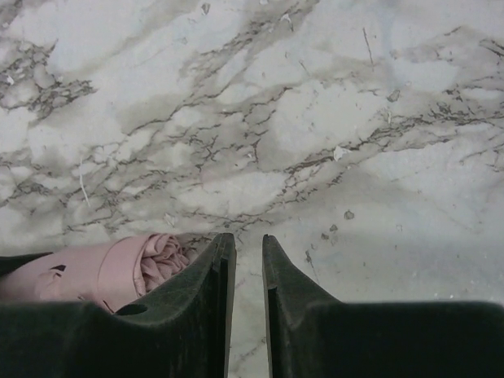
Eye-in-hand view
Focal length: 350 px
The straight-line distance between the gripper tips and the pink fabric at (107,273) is 109 mm.
